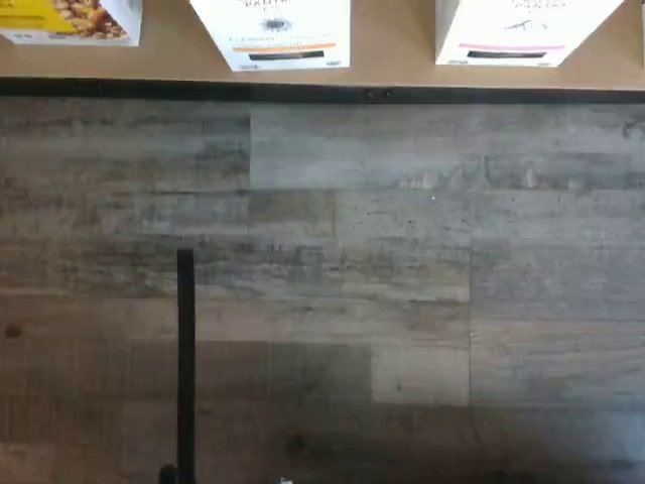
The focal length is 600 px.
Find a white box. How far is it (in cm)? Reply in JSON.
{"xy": [258, 34], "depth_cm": 51.9}
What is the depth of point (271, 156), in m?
0.69
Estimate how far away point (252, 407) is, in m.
0.68
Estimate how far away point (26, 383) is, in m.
0.69
